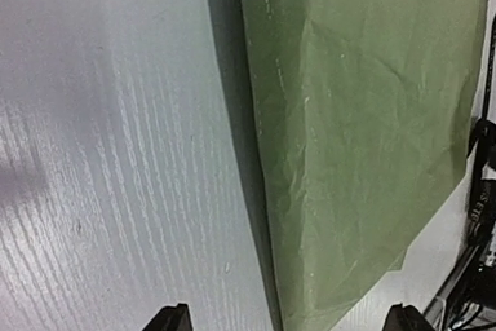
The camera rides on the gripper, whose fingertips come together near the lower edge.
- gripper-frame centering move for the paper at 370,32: right: 2.9 cm, up: 3.9 cm
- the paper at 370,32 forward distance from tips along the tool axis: 10.2 cm
